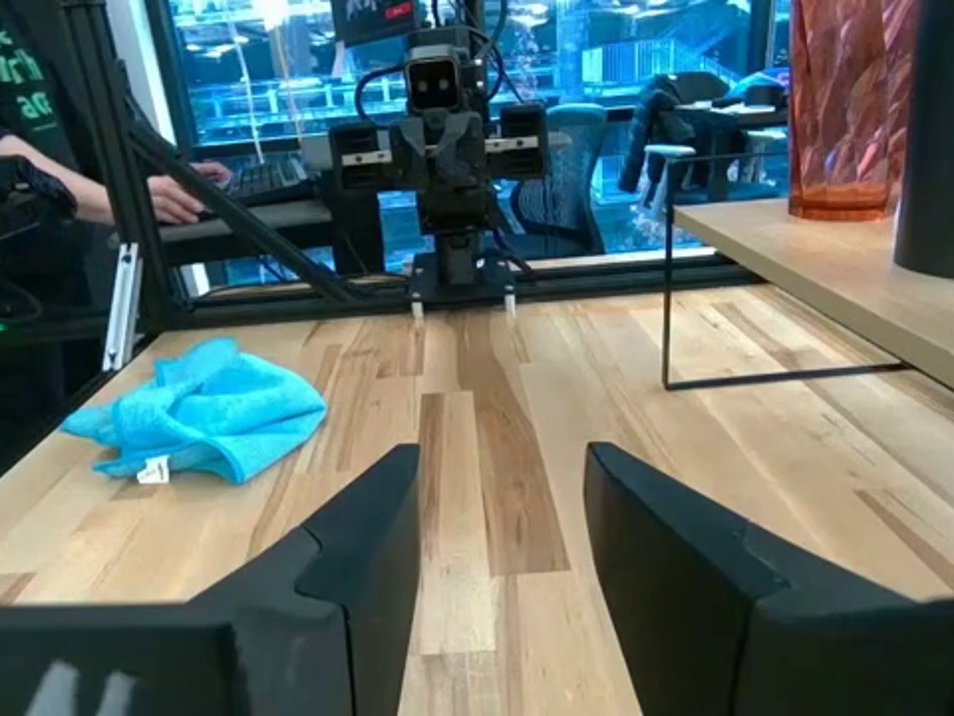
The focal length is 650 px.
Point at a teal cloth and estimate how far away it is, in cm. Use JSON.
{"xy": [227, 410], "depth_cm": 48.7}
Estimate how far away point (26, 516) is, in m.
0.435
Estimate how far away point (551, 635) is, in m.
0.308
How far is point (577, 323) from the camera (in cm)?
69.3
